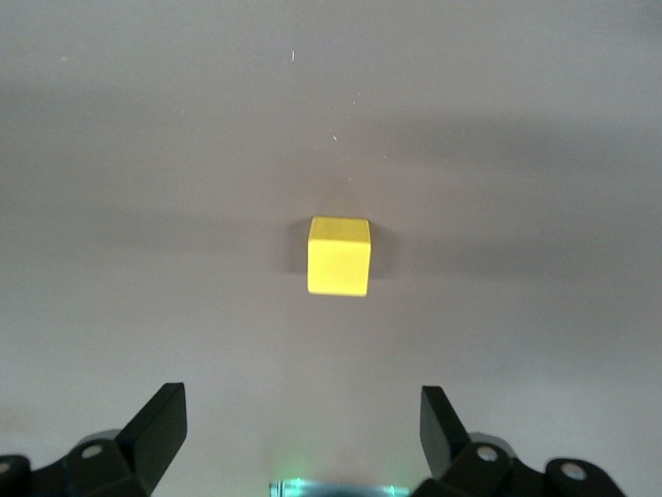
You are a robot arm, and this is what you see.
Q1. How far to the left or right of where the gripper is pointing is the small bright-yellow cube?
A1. Right 1.5 cm.

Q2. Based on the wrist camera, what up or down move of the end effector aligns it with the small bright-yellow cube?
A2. Up 3.7 cm.

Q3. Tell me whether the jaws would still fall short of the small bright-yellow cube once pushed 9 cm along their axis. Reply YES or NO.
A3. YES.

